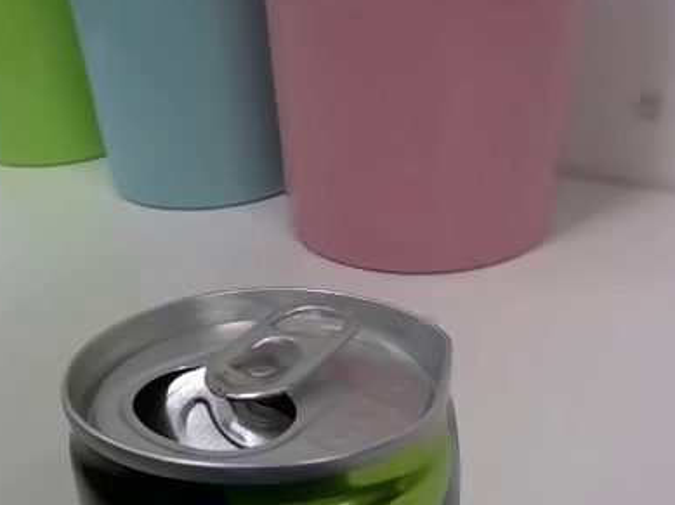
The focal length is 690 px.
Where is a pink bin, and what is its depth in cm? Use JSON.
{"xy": [429, 13], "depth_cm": 27.8}
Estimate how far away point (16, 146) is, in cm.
54.0
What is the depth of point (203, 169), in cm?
42.5
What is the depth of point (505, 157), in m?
0.316
